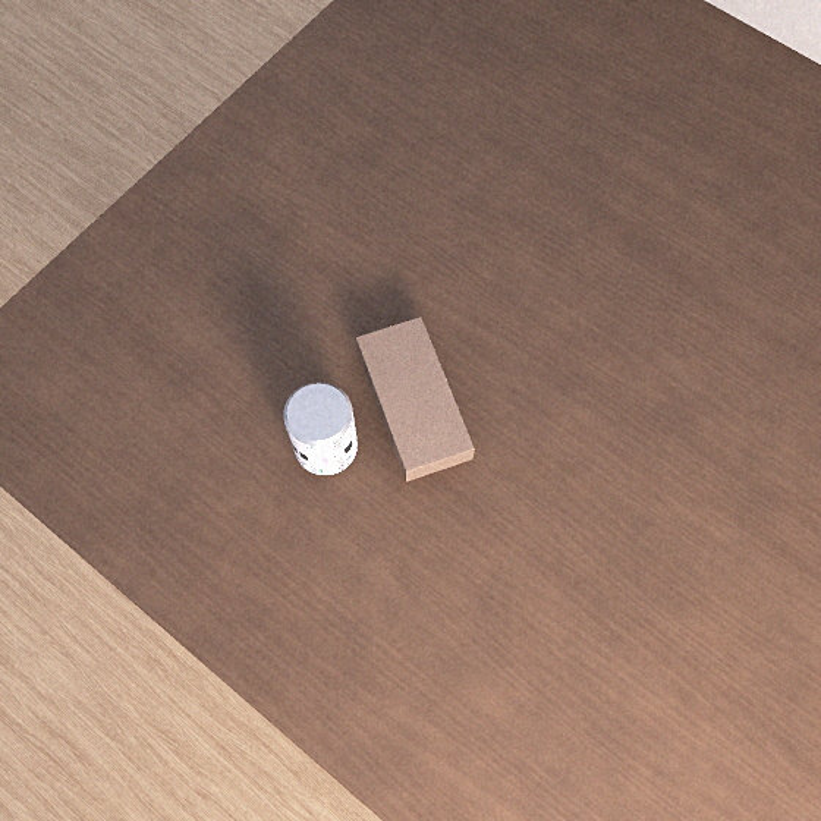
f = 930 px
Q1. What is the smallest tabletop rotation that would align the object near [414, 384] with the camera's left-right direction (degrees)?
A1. 70

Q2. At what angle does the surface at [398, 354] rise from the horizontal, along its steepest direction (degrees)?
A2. 0

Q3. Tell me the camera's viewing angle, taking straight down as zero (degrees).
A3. 22

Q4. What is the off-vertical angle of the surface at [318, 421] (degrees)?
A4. 90

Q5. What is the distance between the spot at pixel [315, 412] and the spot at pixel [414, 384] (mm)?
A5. 143

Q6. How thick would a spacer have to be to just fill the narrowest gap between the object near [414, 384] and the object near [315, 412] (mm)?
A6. 37

